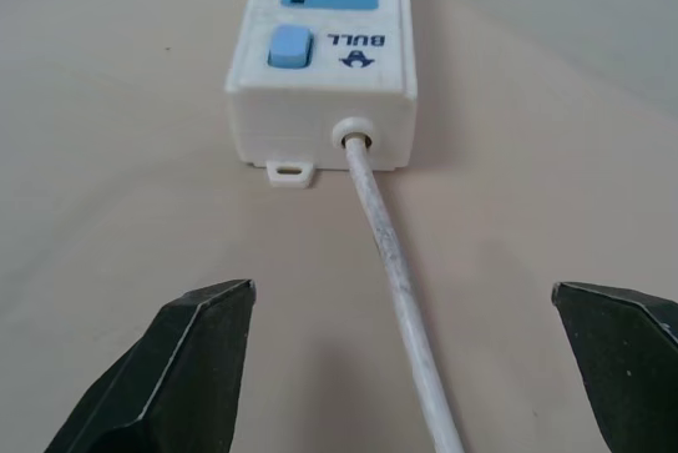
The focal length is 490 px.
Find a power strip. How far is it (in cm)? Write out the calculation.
Position in the image: (320, 73)
Endpoints: (231, 68), (414, 68)
Size in pixels = 414 - 231 = 183 px
Physical size ≈ 5.9 cm
Distance from the camera = focal length · physical size / size in pixels = 490 · 5.9 / 183 = 15.8 cm
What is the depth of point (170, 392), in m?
0.063
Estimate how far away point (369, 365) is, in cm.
14.0
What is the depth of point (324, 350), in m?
0.141
